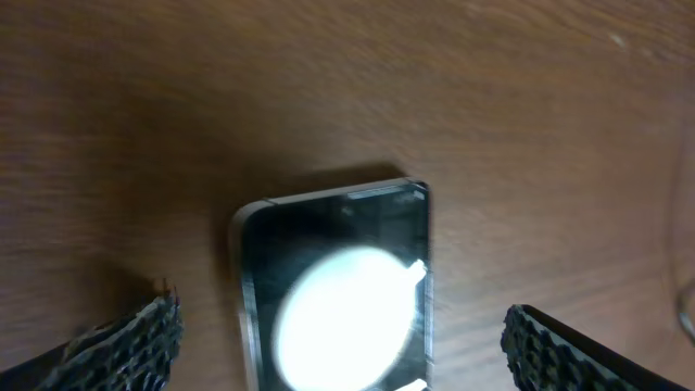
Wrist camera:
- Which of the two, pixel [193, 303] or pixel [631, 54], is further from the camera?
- Pixel [631, 54] is the farther one.
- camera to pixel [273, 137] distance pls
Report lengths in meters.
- I'd say 0.107 m.
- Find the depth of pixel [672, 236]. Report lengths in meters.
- 0.274 m, roughly.
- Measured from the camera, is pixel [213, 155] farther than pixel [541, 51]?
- No.
